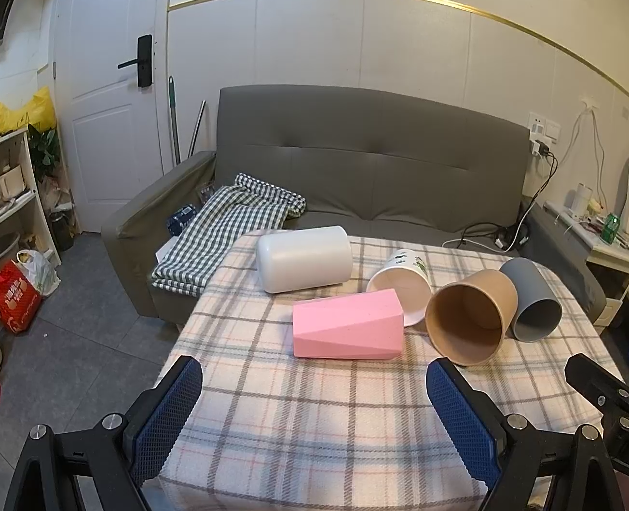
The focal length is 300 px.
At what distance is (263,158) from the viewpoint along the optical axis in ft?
3.316

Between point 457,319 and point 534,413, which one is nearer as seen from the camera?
point 534,413

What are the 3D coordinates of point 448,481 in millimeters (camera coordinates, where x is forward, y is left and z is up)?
(162, -105, -172)

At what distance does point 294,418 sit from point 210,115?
118.7 cm

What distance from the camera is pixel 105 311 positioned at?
978mm

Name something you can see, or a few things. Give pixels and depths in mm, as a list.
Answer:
- white cup [305, 264]: 326 mm

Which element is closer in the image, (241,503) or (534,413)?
(241,503)

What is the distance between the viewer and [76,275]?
1163 millimetres

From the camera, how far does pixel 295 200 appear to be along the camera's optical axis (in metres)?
0.999

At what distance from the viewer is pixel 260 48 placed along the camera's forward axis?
2.986ft

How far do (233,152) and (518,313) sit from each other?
3.325 ft

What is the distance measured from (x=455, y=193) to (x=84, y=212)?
6.494 ft

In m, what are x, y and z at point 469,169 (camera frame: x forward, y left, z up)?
(0.906, -0.538, 0.310)

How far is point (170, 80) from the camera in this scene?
0.882m

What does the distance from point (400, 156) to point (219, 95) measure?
2.426ft

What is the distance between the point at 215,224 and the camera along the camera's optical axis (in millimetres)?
817

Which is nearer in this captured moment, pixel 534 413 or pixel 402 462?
pixel 402 462

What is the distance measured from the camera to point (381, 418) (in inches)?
8.56
